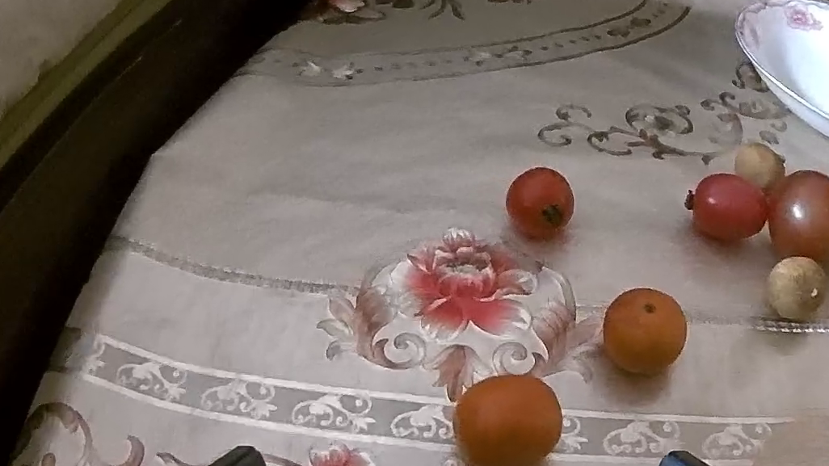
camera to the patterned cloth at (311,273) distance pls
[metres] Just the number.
0.242
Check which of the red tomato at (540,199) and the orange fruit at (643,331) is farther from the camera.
red tomato
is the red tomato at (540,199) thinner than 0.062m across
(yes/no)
yes
